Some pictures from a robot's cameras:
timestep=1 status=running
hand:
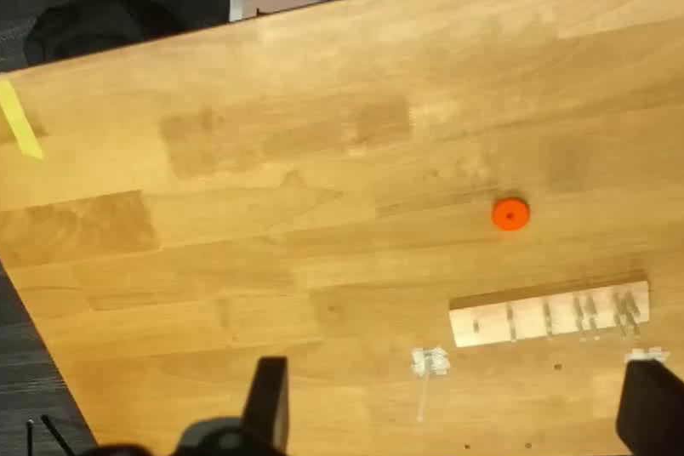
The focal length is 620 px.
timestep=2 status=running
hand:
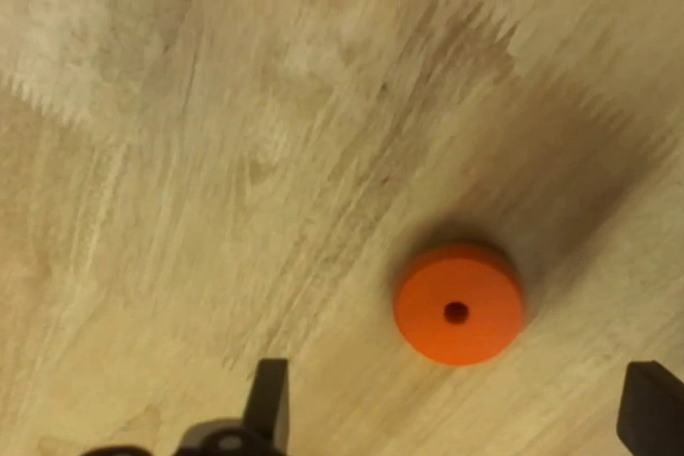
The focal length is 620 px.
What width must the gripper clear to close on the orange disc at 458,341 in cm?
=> 3.6 cm
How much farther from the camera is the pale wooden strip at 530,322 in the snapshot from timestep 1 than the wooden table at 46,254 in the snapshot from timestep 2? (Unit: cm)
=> 52.2 cm
